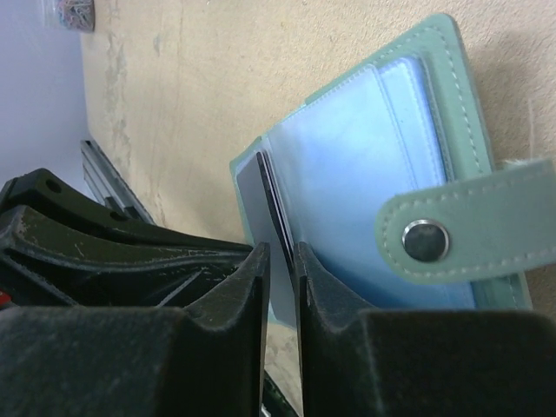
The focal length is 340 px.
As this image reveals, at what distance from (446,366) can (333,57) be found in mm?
138

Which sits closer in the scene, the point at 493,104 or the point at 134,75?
the point at 493,104

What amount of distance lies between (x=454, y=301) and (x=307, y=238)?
65mm

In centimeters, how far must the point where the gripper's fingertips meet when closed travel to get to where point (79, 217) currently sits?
9.6

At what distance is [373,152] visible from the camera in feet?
0.351

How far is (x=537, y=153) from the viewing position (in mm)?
93

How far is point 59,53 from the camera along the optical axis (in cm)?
53.4

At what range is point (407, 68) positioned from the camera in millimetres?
89

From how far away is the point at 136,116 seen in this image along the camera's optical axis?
0.366 meters

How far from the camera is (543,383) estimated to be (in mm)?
30

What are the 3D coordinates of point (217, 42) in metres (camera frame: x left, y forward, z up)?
(0.042, 0.213, 0.108)

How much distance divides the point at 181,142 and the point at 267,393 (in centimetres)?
20.4

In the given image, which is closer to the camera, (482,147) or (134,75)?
(482,147)

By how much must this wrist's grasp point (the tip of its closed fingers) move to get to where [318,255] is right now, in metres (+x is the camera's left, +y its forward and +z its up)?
(-0.015, -0.008, -0.002)

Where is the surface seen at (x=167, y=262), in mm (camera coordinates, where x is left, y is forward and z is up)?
(58, 168, -25)

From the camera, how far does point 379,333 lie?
33 mm

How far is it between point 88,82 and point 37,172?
1.521ft

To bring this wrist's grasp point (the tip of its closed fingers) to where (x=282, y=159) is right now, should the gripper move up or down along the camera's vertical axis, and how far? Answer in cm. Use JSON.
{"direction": "up", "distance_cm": 3.9}

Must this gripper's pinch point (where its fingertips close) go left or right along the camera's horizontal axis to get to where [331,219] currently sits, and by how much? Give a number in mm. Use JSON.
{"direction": "right", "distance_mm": 19}

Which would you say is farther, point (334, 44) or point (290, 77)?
point (290, 77)

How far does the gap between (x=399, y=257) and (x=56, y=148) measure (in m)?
0.675

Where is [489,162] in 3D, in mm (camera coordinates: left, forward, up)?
(-49, 80, 12)

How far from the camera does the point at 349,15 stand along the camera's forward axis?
0.134 m

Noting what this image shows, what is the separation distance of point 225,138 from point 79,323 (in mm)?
201

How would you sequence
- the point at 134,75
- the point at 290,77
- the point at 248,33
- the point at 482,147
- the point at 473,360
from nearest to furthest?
the point at 473,360 → the point at 482,147 → the point at 290,77 → the point at 248,33 → the point at 134,75

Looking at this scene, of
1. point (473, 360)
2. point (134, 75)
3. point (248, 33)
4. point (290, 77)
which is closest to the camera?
point (473, 360)

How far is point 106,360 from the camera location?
0.103 ft
